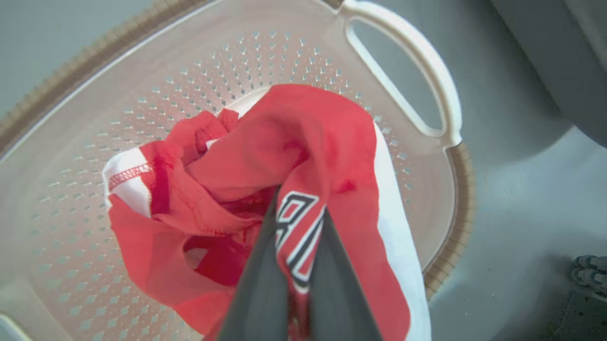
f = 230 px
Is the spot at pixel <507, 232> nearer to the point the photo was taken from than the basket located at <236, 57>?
Nope
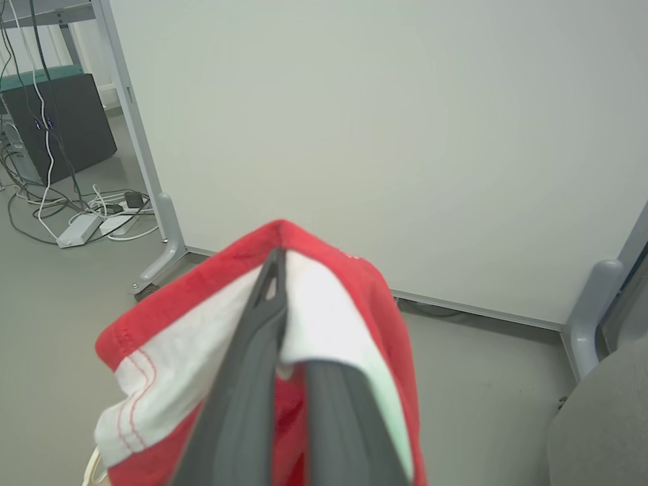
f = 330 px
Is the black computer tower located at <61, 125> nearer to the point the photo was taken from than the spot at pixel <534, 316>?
Nope
